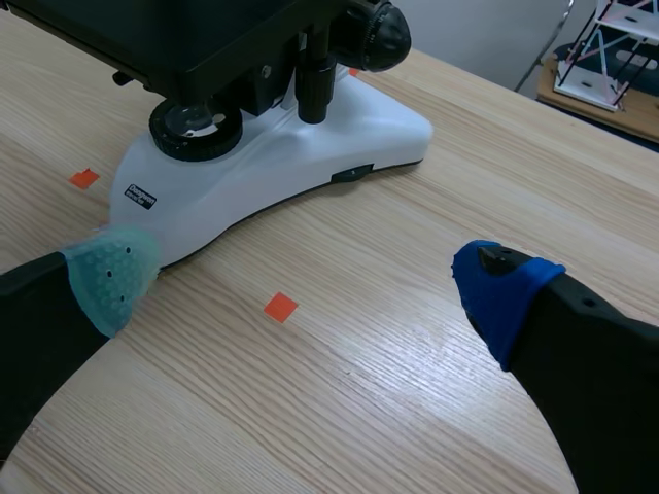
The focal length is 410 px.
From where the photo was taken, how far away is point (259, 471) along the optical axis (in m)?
0.247

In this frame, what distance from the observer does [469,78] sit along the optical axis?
504 mm

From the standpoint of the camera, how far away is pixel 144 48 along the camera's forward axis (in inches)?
6.30

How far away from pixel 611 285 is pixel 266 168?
1.035ft

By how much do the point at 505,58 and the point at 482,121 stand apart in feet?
3.542

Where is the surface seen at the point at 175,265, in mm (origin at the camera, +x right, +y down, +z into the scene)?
(-127, 16, 317)

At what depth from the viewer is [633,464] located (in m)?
0.065

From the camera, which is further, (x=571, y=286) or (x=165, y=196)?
(x=165, y=196)

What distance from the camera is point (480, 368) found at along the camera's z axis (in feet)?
0.979

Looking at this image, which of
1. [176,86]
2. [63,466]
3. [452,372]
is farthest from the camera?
[452,372]

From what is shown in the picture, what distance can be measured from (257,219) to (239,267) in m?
0.049

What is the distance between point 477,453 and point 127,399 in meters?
0.234

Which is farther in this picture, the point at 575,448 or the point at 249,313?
the point at 249,313

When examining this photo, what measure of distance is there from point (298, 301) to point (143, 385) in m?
0.120

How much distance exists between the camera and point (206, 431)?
25.6 cm

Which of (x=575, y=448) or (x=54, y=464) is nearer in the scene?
(x=575, y=448)

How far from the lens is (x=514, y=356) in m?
0.096

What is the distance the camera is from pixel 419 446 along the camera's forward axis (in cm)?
26.5

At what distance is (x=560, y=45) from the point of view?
1.138 metres

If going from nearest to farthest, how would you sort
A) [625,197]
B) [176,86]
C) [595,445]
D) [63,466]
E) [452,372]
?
[595,445], [176,86], [63,466], [452,372], [625,197]

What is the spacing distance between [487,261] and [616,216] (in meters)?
0.390

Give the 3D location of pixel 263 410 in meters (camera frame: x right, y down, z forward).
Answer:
(-0.049, 0.110, 0.267)

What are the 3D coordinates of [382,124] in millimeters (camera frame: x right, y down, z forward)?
(41, -108, 359)
